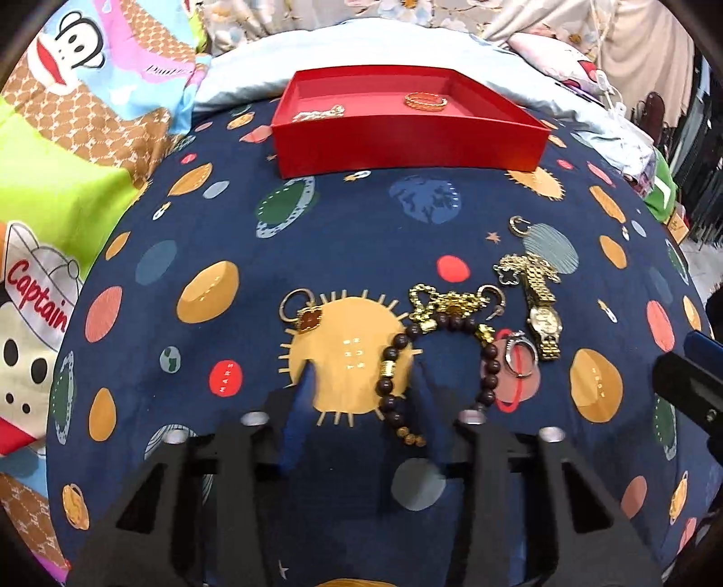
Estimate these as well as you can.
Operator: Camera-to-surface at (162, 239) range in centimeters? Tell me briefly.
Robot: It's 17.9 cm away.
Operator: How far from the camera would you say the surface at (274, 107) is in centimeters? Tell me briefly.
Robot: Estimated at 32.2 cm.
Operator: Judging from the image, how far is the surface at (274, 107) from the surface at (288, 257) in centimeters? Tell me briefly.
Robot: Close to 30.4 cm.
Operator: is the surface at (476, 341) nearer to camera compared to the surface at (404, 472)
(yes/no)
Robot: no
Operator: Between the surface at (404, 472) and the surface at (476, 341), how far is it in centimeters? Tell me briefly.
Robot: Just about 7.4 cm.
